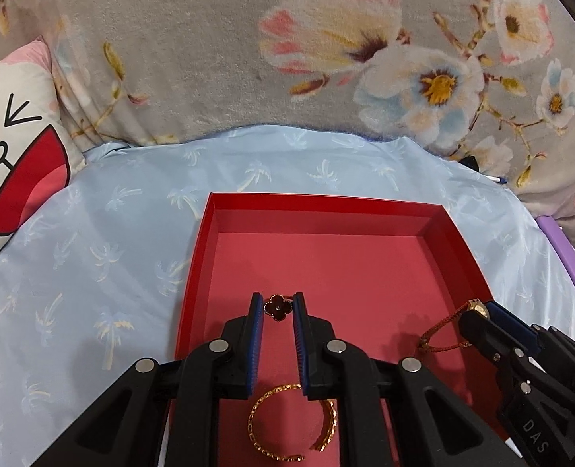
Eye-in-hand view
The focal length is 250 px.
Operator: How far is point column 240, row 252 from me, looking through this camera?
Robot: Somewhere near 0.221 m.
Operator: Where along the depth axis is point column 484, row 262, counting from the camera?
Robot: 0.239 m, roughly.
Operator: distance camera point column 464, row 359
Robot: About 0.159 m.
